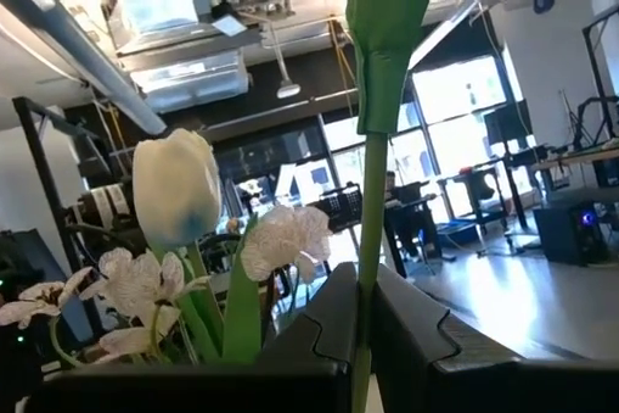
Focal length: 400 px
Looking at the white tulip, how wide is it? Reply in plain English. Just about 3.4 cm.
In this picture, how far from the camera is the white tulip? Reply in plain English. It's roughly 15.6 cm from the lens.
